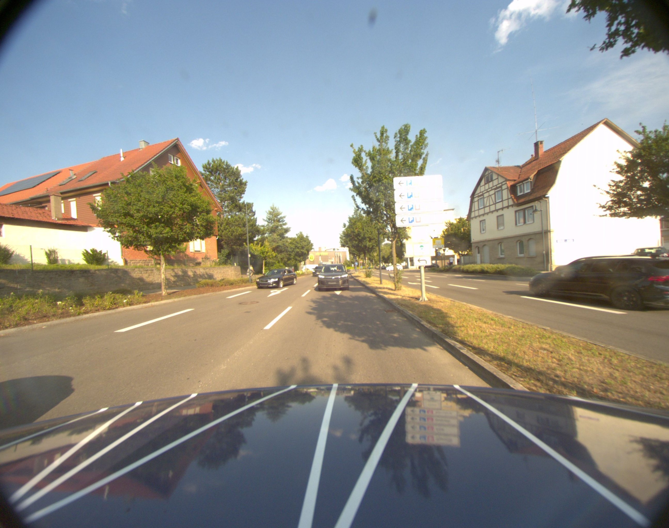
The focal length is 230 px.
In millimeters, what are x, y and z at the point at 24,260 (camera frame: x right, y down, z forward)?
(-19032, -413, 14381)

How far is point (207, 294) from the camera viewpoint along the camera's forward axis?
45.6 feet

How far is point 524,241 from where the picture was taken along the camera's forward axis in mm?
22434

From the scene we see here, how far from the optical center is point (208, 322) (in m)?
7.25

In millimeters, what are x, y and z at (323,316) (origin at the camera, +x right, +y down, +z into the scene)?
(-406, 1616, 7644)

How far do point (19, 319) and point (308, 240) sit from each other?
1246 inches

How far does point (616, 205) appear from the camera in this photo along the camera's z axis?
12.2m

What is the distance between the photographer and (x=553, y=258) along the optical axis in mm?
19723

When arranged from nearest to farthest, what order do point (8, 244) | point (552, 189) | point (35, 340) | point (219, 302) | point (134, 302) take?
point (35, 340) → point (134, 302) → point (219, 302) → point (8, 244) → point (552, 189)

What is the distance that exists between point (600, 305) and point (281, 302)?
38.8 feet

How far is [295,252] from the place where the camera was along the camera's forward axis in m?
37.3

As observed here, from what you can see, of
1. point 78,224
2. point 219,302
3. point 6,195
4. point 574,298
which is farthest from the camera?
point 6,195

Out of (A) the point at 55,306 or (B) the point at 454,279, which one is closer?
(A) the point at 55,306

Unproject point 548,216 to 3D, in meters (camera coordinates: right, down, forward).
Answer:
(17.98, -4.22, 19.91)

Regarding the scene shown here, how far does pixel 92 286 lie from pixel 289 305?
13.9 meters

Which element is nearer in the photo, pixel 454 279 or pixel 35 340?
pixel 35 340

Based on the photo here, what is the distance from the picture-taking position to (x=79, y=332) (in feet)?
21.7

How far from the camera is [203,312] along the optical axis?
9.04 meters

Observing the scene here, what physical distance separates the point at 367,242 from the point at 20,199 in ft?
112

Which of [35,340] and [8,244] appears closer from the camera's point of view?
[35,340]

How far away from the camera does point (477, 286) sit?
47.4 feet

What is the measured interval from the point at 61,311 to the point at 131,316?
173 cm

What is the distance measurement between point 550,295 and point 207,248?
1158 inches
